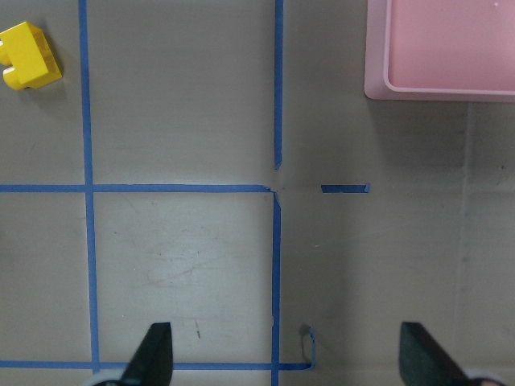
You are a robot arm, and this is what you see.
hand move to the yellow block: left 11.1 inches, up 7.4 inches and forward 11.5 inches
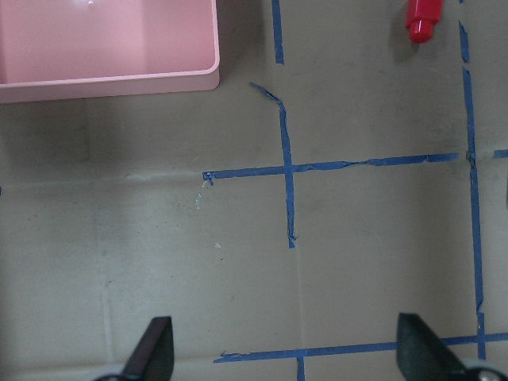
hand move to the red block: right 7.3 inches, up 9.0 inches and forward 12.1 inches
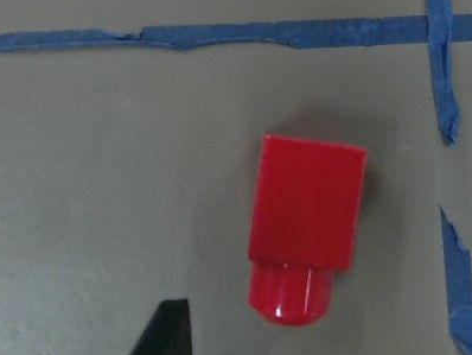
hand move to the red block at 300,226: left 0.6 inches, up 0.9 inches and forward 0.2 inches
